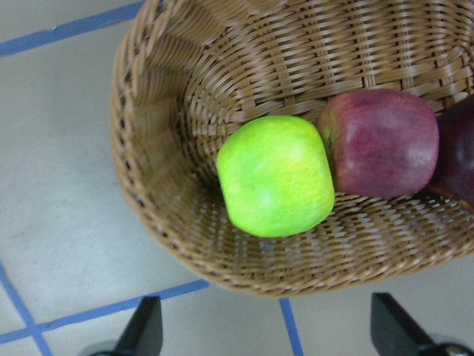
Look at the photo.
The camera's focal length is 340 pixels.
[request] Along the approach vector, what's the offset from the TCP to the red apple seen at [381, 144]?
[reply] 5.8 cm
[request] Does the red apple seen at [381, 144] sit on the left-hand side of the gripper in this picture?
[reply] no
